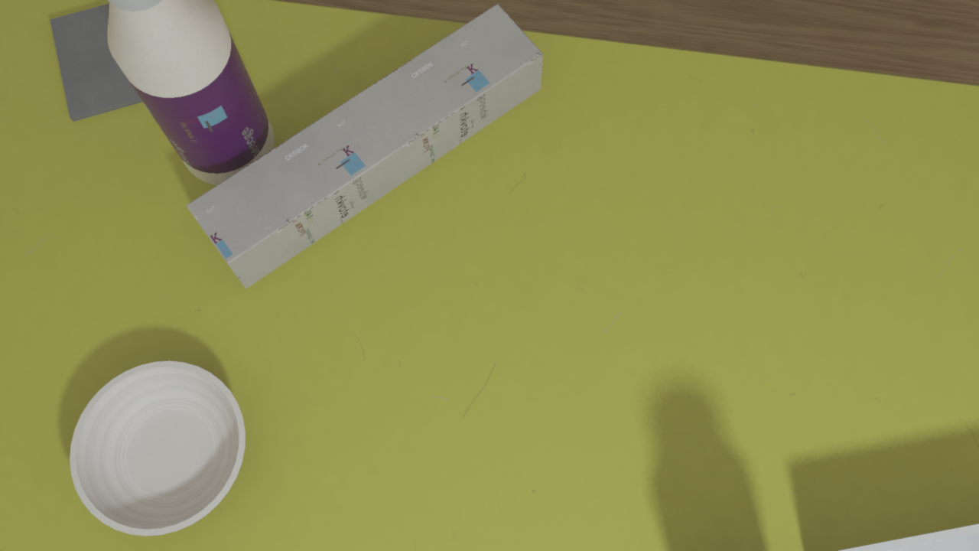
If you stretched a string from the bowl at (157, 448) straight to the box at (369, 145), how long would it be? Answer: 18.6 cm
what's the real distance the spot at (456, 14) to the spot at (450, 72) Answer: 115.6 cm
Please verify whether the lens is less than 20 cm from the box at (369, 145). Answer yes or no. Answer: no
